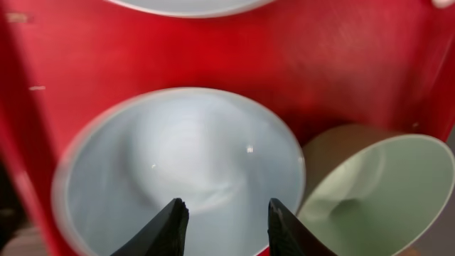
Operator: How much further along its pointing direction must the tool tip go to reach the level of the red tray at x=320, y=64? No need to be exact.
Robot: 8cm
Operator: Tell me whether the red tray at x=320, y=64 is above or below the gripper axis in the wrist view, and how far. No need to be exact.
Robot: 4cm up
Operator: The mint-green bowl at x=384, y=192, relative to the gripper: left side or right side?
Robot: right
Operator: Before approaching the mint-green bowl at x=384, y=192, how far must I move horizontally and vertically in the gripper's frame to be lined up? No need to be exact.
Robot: 13cm right, 6cm down
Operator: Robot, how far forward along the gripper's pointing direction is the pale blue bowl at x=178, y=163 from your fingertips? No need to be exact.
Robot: 6cm
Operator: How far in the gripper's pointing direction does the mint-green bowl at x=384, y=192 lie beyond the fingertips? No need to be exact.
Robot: 8cm
